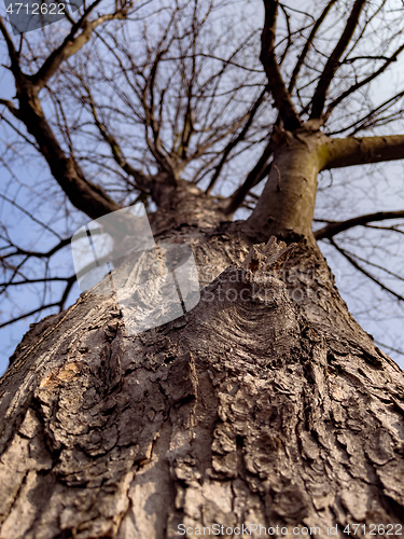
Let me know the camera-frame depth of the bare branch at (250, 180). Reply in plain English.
It's about 5.2 feet away.

